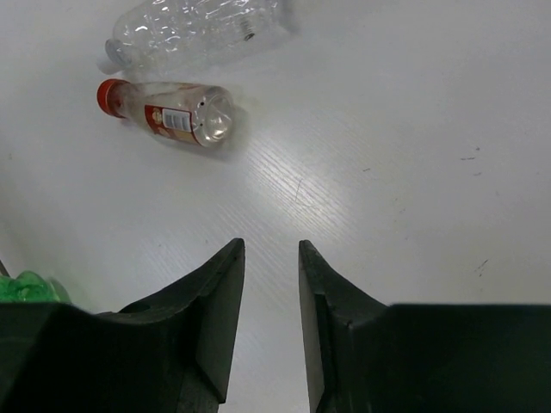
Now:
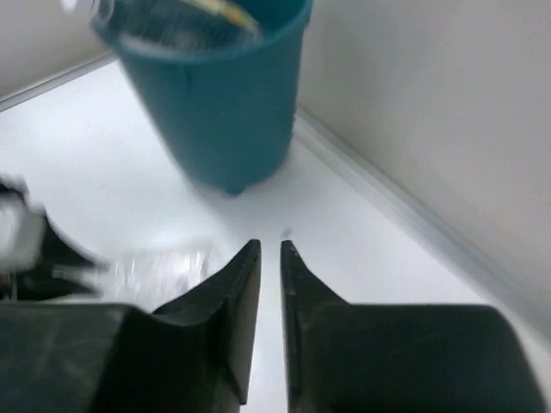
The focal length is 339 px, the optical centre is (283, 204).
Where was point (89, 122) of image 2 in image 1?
out of view
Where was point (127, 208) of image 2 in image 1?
out of view
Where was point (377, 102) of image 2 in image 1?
out of view
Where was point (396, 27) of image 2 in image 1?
out of view
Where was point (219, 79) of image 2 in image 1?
out of view
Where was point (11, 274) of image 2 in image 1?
moved
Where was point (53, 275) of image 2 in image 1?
moved
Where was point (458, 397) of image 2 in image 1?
on the gripper
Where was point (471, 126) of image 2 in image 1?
out of view
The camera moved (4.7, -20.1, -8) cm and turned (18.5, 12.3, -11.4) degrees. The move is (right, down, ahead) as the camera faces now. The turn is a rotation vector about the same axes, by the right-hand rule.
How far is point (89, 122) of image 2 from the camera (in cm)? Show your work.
Match in image 1: out of view, so can't triangulate
Depth by eye ≈ 65.0 cm
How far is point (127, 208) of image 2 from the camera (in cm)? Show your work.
Match in image 1: out of view, so can't triangulate
Depth by eye ≈ 54.5 cm
